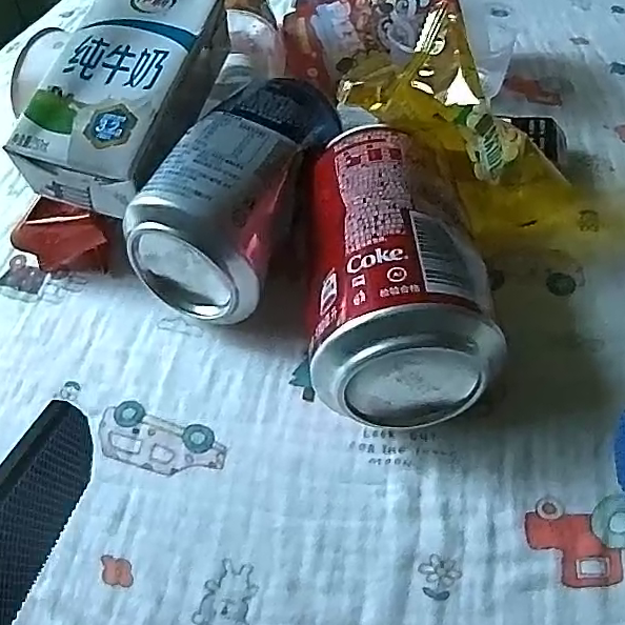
In this shot, the vertical image direction of the red coke can @ [403, 266] with respect to the printed cloth @ [456, 561] is up.
In image terms, the vertical direction the printed cloth @ [456, 561] must move to reach the milk carton @ [119, 98] is up.
To be horizontally centred in the photo, the milk carton @ [119, 98] would need to move right.
To place the silver can @ [214, 203] at the printed cloth @ [456, 561], the robot would have to move it horizontally to the right in the image.
The milk carton @ [119, 98], compared to the red coke can @ [403, 266], appears on the left side in the image.
Toward the yellow wrapper, the printed cloth @ [456, 561] must move in the image in this vertical direction: up.
Which way the yellow wrapper moves to reach the milk carton @ [119, 98], left or right in the image: left.
For the silver can @ [214, 203] versus the yellow wrapper in the camera frame, the vertical direction is down.
